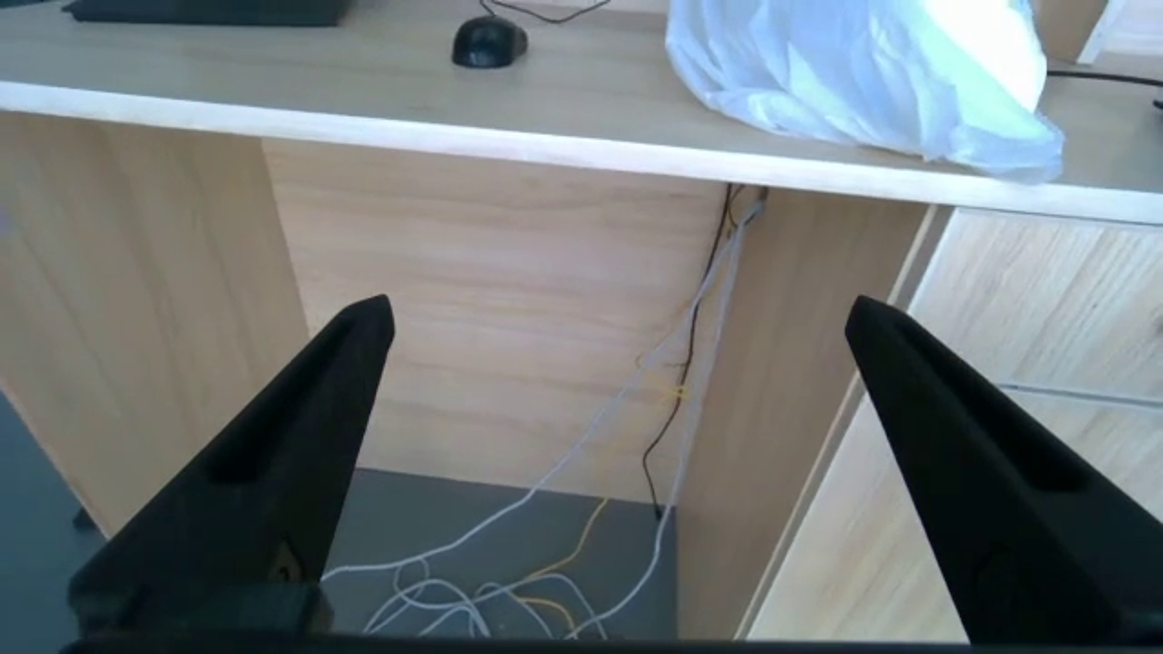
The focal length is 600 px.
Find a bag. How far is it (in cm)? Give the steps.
Location: (873, 75)
Endpoints: (691, 91), (1042, 91)
Span in the image = 1042 - 691 = 351 px
Physical span ≈ 19.9 cm
Distance from the camera = focal length · physical span / span in the image = 600 · 19.9 / 351 = 34.0 cm
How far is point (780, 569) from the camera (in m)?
0.578
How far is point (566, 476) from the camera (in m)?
1.217
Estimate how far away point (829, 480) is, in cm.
49.5
